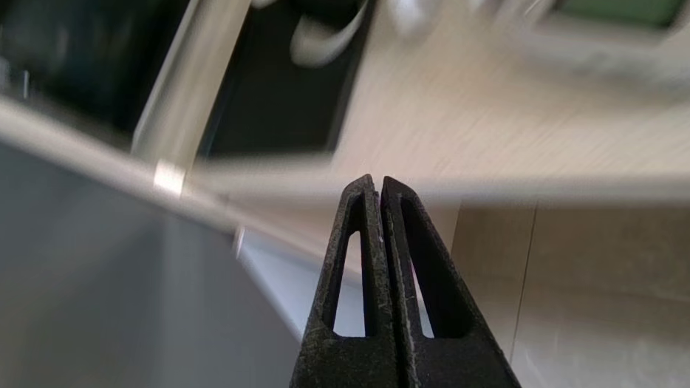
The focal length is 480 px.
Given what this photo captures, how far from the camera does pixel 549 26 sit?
13.63 inches

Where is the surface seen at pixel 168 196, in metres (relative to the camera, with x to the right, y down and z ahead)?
(-0.247, 0.004, 0.665)

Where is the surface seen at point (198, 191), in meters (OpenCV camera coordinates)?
(-0.210, -0.003, 0.682)

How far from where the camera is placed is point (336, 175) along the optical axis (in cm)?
50.2

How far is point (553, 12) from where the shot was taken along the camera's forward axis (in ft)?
1.138

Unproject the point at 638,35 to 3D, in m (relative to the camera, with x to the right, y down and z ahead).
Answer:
(0.182, -0.098, 0.299)

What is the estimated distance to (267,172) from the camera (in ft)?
1.910

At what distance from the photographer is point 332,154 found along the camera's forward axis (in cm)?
51.9

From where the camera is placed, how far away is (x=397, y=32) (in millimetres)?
527

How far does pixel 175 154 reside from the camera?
2.388 feet

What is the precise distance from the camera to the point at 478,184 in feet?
1.271

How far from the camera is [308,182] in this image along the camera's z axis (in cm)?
52.6
